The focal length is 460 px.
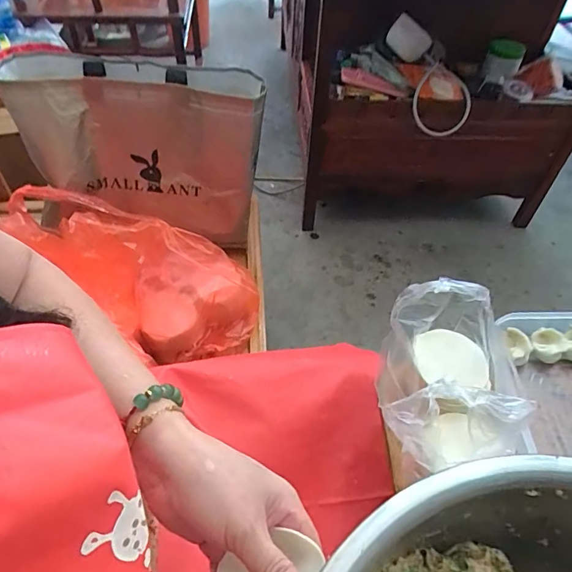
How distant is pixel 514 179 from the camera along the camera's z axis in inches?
51.13

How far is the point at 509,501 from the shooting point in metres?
0.314

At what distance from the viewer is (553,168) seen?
1.253m

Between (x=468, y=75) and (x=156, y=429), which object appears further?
(x=468, y=75)

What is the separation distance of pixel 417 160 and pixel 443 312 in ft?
2.980

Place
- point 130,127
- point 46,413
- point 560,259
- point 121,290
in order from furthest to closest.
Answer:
point 560,259, point 130,127, point 121,290, point 46,413

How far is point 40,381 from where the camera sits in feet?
0.755

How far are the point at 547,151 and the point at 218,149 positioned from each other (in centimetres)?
93.8

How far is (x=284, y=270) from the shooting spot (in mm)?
1328

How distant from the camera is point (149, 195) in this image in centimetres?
74.4

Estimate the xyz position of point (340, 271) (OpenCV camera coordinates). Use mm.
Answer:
(160, -42, 1338)

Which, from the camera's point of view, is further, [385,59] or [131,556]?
[385,59]

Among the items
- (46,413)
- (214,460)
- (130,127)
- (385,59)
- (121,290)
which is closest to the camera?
(46,413)

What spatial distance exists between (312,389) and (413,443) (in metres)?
0.159

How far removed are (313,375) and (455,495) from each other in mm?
252

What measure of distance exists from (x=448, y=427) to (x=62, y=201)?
58.0 cm

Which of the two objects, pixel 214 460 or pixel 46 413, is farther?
pixel 214 460

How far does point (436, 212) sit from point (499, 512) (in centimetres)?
126.6

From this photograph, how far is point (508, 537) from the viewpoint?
0.349 m

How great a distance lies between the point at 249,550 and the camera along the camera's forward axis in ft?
0.857

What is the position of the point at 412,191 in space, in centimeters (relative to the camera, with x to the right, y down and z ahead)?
(38.0, -28.2, 137.5)

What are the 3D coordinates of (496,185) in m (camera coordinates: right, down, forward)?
(0.611, -0.291, 1.330)

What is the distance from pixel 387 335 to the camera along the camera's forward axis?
1.404 feet
